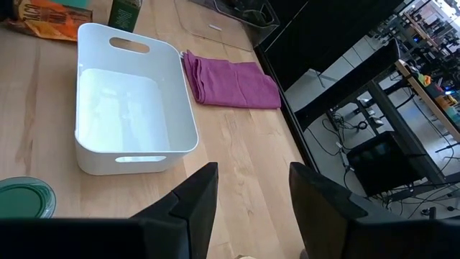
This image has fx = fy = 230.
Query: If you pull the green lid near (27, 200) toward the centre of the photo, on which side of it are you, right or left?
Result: right
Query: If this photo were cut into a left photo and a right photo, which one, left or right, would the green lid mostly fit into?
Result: left
